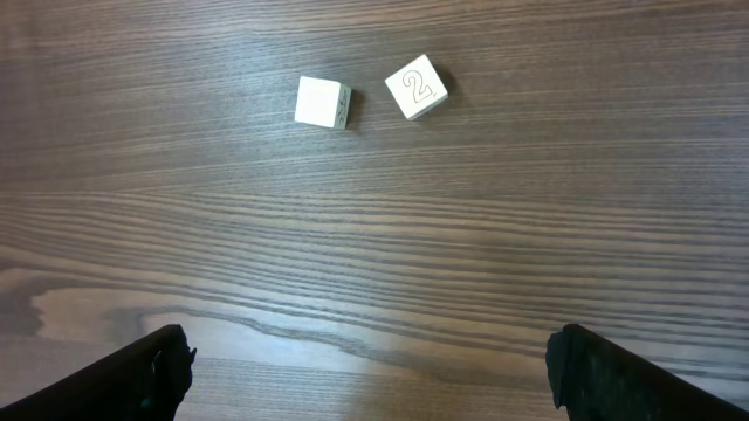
Input: Jaw opening for the plain cube at pixel column 414, row 83?
Output: 3.0 centimeters
Input: Let me know the depth of the plain cube at pixel column 414, row 83.
Output: 24.1 centimeters
